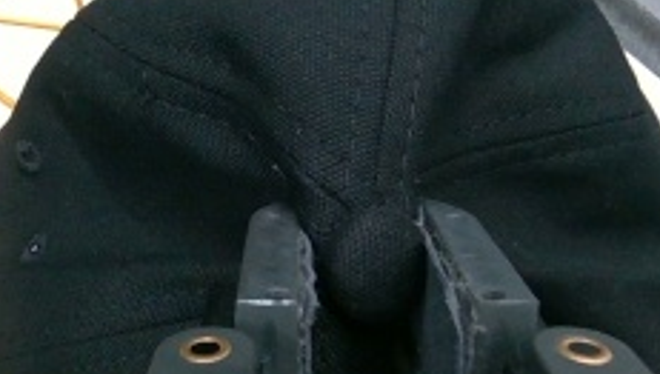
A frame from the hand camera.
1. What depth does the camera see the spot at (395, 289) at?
0.096 metres
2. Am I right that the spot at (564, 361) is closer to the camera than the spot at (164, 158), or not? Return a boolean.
True
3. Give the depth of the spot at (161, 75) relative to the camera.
0.122 metres
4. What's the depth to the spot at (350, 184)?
0.101 metres
